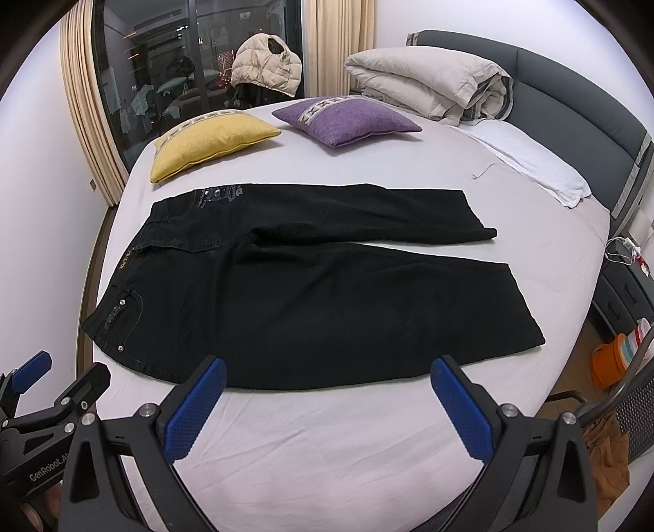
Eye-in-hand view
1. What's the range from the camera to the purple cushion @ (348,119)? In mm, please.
627 mm
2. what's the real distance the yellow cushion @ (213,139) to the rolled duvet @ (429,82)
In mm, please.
1033 mm
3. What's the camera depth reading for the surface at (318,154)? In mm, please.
642 mm
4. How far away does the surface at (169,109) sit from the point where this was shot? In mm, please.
2057 mm
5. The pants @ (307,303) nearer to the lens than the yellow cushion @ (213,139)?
yep
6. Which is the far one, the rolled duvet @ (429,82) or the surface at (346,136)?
the rolled duvet @ (429,82)
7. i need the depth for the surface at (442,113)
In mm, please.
956 mm
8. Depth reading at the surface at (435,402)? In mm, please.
247 mm
